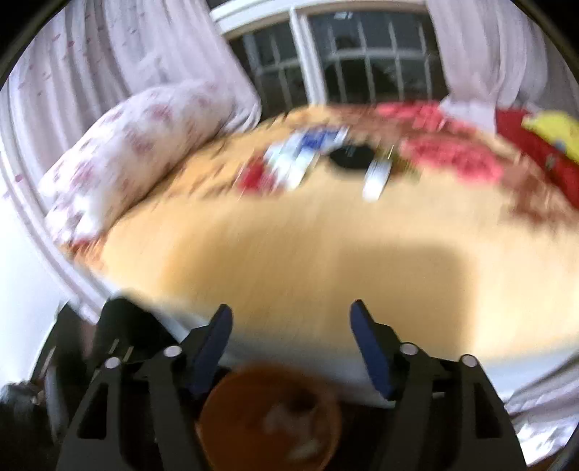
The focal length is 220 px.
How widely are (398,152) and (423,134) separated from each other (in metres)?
0.154

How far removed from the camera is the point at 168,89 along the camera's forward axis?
48.1cm

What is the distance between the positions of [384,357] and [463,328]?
0.088 metres

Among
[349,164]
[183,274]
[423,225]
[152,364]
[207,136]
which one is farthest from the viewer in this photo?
[207,136]

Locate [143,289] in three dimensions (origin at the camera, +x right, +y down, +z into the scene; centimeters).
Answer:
(-18.8, 4.8, 23.4)

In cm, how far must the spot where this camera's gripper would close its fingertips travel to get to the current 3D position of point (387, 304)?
6.1

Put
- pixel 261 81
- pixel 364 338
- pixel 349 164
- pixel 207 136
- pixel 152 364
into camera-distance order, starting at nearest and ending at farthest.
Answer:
pixel 152 364 → pixel 364 338 → pixel 349 164 → pixel 207 136 → pixel 261 81

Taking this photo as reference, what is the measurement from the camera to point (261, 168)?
0.991 ft

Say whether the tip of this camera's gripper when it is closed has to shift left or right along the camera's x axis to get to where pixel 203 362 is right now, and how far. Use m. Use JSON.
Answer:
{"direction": "left", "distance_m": 0.034}

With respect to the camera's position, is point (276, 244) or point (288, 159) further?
point (288, 159)

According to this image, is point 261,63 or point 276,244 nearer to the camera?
point 276,244

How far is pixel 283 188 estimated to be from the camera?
12.01 inches

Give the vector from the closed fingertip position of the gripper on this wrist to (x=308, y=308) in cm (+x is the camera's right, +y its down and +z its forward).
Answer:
(1.0, 0.3, 2.1)

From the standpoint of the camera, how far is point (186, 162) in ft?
1.745

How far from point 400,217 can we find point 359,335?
0.134m

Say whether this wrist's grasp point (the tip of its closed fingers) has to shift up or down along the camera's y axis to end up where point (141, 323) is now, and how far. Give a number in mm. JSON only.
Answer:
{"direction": "down", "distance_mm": 75}

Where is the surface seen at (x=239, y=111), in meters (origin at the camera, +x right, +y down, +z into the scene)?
(-0.197, -0.520, 0.696)

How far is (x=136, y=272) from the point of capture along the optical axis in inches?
9.56

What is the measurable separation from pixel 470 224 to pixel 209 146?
2.310ft

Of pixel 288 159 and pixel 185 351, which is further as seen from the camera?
pixel 288 159

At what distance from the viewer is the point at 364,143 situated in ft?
1.007

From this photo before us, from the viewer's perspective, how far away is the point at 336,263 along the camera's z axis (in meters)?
0.159

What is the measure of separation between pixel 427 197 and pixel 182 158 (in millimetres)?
620

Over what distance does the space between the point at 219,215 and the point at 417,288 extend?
220 millimetres

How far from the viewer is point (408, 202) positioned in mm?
220

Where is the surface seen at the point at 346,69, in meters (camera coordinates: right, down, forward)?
(0.198, -0.657, 0.586)

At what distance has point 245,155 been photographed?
0.458 m
